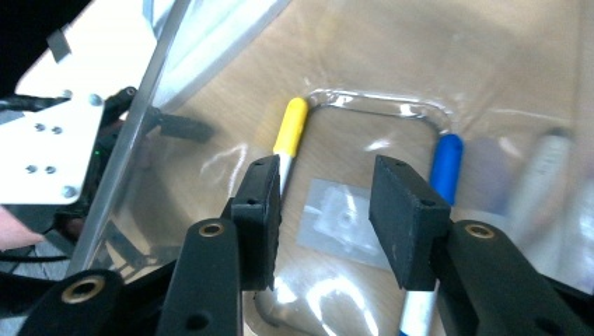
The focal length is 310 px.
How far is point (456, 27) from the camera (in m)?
0.23
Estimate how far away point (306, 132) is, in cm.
24.5
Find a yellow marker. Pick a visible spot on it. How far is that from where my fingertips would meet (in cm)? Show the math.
Where the fingertips would meet: at (320, 185), depth ≈ 11.2 cm
Yellow marker: at (296, 114), depth ≈ 23.3 cm
Ahead = object depth - fingertip depth = 23.3 - 11.2 = 12.1 cm
Right of the fingertips ≈ -0.9 cm
Down from the fingertips ≈ -4.7 cm
Distance = sqrt(ahead^2 + right^2 + down^2) = sqrt(12.1^2 + (-0.9)^2 + (-4.7)^2) = 13.0 cm
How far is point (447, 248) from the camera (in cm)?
6.8
